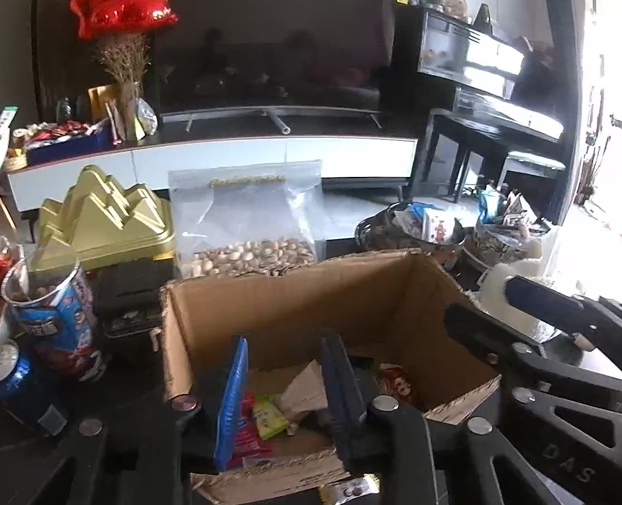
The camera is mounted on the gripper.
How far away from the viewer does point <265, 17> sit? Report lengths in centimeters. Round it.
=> 114 cm
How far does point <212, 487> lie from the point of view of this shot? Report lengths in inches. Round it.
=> 5 in
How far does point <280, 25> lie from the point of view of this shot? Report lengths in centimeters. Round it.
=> 119 cm
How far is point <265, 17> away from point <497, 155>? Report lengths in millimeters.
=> 1357 mm
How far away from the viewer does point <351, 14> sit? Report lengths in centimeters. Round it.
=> 123 cm
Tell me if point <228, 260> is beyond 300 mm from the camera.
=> Yes
